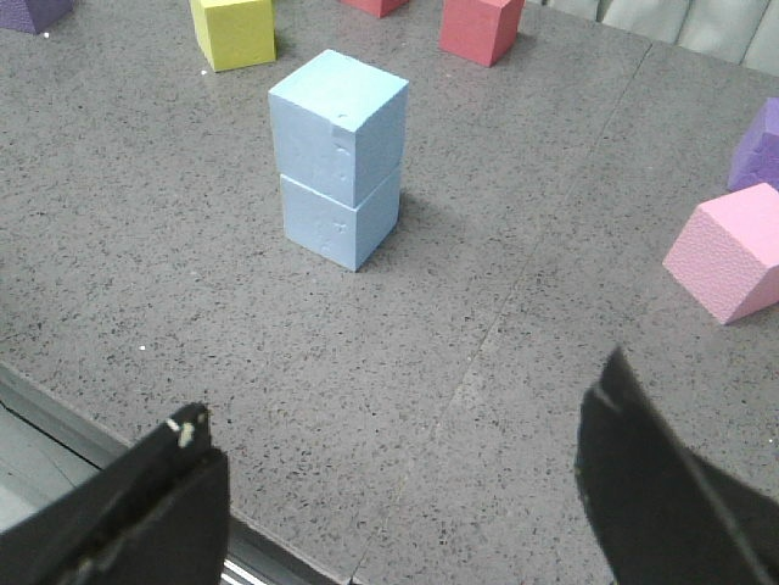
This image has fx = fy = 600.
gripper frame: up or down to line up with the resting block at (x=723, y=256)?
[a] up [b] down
b
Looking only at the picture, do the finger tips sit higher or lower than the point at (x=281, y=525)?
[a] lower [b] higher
b
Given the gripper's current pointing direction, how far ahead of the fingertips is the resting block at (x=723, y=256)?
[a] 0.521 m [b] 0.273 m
b
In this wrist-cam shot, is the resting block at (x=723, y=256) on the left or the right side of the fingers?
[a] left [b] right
b
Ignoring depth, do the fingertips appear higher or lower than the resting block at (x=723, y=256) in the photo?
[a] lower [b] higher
a
